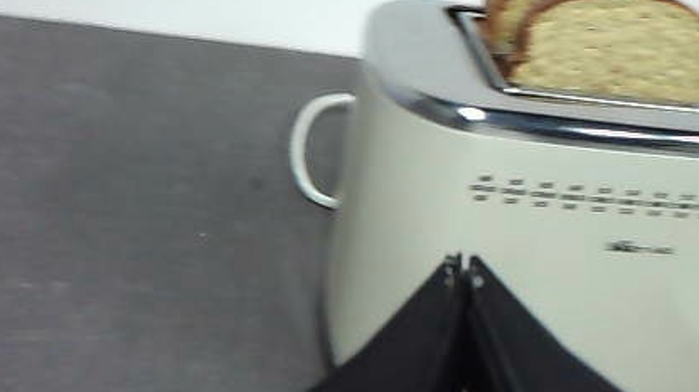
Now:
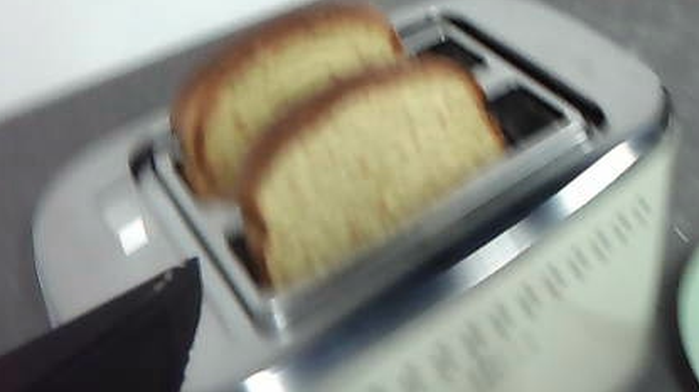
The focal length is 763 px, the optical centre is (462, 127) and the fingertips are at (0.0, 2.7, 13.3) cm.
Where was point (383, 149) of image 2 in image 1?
[627, 44]
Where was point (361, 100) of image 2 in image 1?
[629, 2]
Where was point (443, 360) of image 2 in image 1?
[603, 195]
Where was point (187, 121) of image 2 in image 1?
out of view
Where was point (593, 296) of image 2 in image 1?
out of view
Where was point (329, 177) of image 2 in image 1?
[582, 37]
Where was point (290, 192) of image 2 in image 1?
[552, 33]
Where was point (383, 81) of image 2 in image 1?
out of view
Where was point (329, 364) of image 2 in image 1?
[527, 128]
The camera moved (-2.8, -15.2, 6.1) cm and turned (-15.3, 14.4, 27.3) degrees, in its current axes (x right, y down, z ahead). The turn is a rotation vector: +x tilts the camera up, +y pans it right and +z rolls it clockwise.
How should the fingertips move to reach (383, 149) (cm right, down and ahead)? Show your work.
Match in image 1: (627, 44)
Lens distortion: small
Corrected for the turn = (627, 44) rotated by (15.3, -14.4, -27.3) degrees = (334, -190)
Disparity in y = -190 − 149 = -339 px
Pixels from centre = -190 − 127 = -317 px
Depth = (focal length × move down − pixels from centre × move ahead) ÷ disparity = (763 × (-15.2) − (-317) × 6.1) ÷ (-339) = (-11597.6 − (-1933.7)) ÷ (-339) = -9663.9 ÷ (-339) = 28.5 cm
Right of the camera = (x − centre x) × depth ÷ focal length = (383 − 462) × 28.5 ÷ 763 = -3.0 cm
Down from the camera = (y − centre y) × depth ÷ focal length = (149 − 127) × 28.5 ÷ 763 = 0.8 cm
From the fingertips = (right, down, depth) − fingertips = (-3.0, 0.8, 28.5) − (0.0, 2.7, 13.3) = (-3.0, -1.9, 15.2) cm
Between the fingers? no
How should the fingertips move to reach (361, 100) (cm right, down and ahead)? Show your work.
Match in image 1: (629, 2)
Lens distortion: small
Corrected for the turn = (629, 2) rotated by (15.3, -14.4, -27.3) degrees = (315, -236)
Disparity in y = -236 − 100 = -336 px
Pixels from centre = -236 − 127 = -363 px
Depth = (focal length × move down − pixels from centre × move ahead) ÷ disparity = (763 × (-15.2) − (-363) × 6.1) ÷ (-336) = (-11597.6 − (-2214.3)) ÷ (-336) = -9383.3 ÷ (-336) = 27.9 cm
Right of the camera = (x − centre x) × depth ÷ focal length = (361 − 462) × 27.9 ÷ 763 = -3.7 cm
Down from the camera = (y − centre y) × depth ÷ focal length = (100 − 127) × 27.9 ÷ 763 = -1.0 cm
From the fingertips = (right, down, depth) − fingertips = (-3.7, -1.0, 27.9) − (0.0, 2.7, 13.3) = (-3.7, -3.7, 14.6) cm
Between the fingers? no
